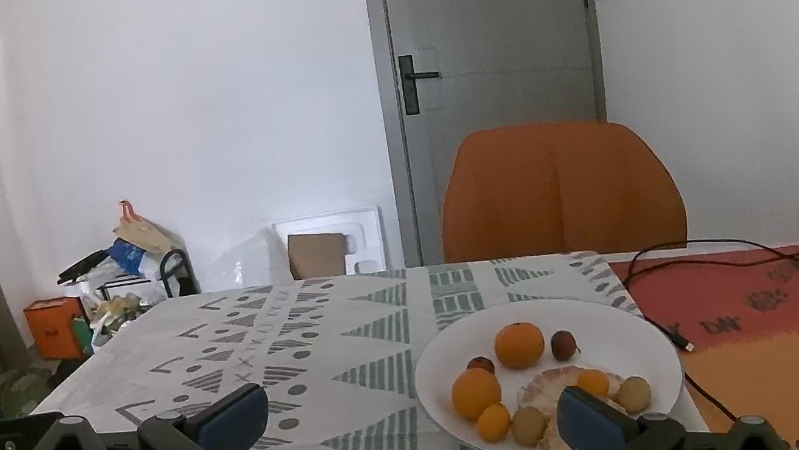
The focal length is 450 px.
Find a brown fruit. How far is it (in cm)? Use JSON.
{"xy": [563, 343], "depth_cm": 37.0}
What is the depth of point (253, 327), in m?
0.526
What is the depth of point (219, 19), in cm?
153.5
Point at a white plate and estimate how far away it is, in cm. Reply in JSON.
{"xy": [620, 343], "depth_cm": 35.4}
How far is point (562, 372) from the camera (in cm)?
33.2
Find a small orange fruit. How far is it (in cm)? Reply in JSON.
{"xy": [475, 389], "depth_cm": 31.5}
